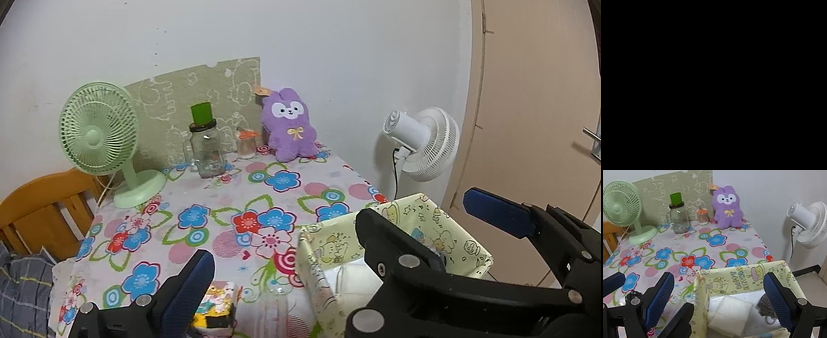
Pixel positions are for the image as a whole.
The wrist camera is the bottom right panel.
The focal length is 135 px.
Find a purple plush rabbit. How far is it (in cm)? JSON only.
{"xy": [727, 207], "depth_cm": 60.3}
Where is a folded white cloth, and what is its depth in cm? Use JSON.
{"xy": [730, 315], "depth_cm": 23.6}
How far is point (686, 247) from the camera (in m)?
0.518
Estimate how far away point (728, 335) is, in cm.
20.7
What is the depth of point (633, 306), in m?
0.067
